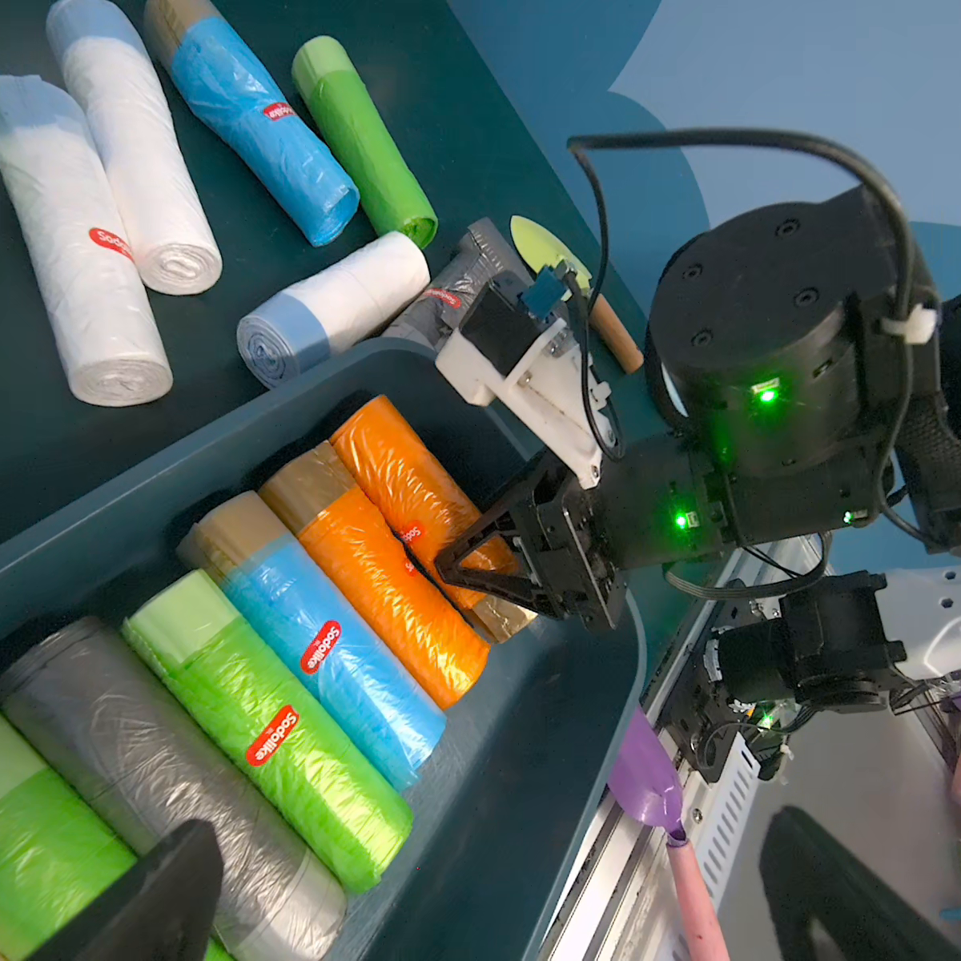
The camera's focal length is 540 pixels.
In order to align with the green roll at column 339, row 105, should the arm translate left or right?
Hmm, left.
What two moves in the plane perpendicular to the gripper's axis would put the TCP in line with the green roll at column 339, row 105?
In the gripper's own frame, pointing the fingers straight at the green roll at column 339, row 105 calls for a shift of 4.0 inches to the left and 6.1 inches up.
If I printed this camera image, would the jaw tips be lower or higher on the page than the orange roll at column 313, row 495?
The jaw tips are lower in the camera image.
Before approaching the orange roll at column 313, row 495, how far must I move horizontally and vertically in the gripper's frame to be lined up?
Aligning the claw with the orange roll at column 313, row 495 in gripper coordinates takes 3.4 inches to the left and 1.0 inches down.
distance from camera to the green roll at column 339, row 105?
Approximately 14.7 inches.
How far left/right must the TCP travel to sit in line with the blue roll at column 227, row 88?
Estimate: 6.1 inches to the left.
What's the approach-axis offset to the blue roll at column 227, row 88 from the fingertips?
13.0 inches.
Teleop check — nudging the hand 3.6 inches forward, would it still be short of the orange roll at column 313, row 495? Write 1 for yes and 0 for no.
1
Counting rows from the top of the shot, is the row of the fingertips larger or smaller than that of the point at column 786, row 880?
The row number is smaller for the fingertips.
